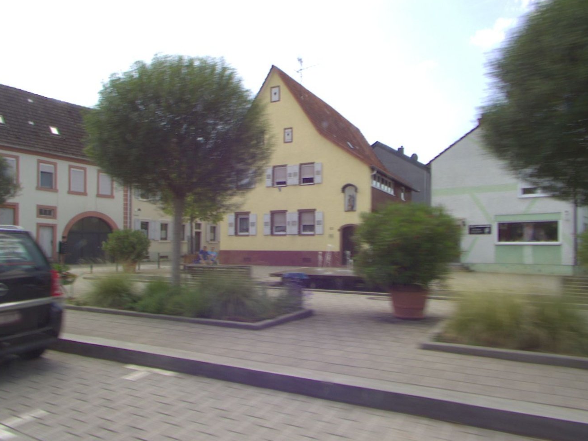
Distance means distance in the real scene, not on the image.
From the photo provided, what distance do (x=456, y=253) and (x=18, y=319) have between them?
6.46 m

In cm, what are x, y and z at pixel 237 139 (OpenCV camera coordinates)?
(-99, -136, 778)

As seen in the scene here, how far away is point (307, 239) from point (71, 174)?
16.3 m

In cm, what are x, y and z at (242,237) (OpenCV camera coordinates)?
(-353, 114, 2996)

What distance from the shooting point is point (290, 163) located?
93.8 feet

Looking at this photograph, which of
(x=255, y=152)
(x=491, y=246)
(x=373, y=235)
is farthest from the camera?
(x=491, y=246)

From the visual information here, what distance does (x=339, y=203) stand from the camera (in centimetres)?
2690

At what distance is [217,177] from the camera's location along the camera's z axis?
8849mm

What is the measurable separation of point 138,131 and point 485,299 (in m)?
5.86

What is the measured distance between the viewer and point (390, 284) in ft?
25.4

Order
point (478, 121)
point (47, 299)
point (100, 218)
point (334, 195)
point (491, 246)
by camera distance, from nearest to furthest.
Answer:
point (47, 299)
point (478, 121)
point (491, 246)
point (334, 195)
point (100, 218)

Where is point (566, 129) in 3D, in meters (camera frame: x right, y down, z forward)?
(2.85, -0.92, 4.73)

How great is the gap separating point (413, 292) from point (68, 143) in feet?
95.0

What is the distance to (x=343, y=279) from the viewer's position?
14.6 m

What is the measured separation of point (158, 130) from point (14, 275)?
342 centimetres

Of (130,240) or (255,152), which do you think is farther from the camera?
(130,240)

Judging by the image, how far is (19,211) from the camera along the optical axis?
26.5 metres

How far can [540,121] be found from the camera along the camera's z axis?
5.08 m

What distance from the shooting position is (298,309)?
781 centimetres

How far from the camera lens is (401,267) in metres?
8.04

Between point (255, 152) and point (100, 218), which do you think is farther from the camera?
point (100, 218)

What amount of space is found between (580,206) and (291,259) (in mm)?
22987

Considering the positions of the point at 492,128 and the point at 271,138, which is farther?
the point at 271,138
